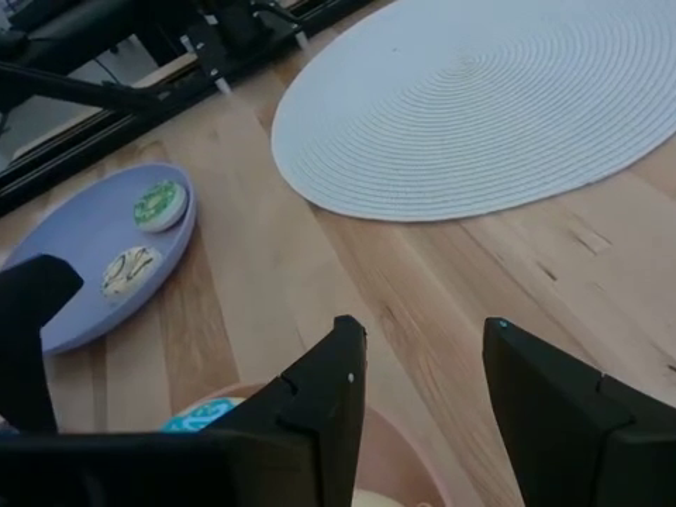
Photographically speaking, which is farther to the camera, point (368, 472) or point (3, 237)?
point (3, 237)

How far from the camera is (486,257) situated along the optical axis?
0.26m

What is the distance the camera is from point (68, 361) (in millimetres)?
351

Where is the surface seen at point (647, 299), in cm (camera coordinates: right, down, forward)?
(14.9, 2.2, 20.4)

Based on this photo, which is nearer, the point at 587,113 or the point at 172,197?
the point at 587,113

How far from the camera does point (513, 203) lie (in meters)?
0.27

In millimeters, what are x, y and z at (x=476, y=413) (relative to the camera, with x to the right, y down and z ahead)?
(65, 74, 206)

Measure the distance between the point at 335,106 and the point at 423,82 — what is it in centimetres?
8.3

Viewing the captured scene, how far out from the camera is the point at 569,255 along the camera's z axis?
9.31 inches

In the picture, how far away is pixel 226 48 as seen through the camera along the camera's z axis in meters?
0.56

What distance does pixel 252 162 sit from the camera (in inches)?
16.74

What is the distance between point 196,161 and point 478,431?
37.8 centimetres

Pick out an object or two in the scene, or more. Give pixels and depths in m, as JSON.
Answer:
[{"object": "green-topped donut", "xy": [157, 206], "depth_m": 0.393}, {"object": "pale donut", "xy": [130, 268], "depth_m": 0.352}]

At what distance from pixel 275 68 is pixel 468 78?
0.26 meters

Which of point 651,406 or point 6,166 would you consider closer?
point 651,406

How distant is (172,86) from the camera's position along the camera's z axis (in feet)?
1.86

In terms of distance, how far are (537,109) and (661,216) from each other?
12.6 cm

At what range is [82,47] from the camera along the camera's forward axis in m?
0.89
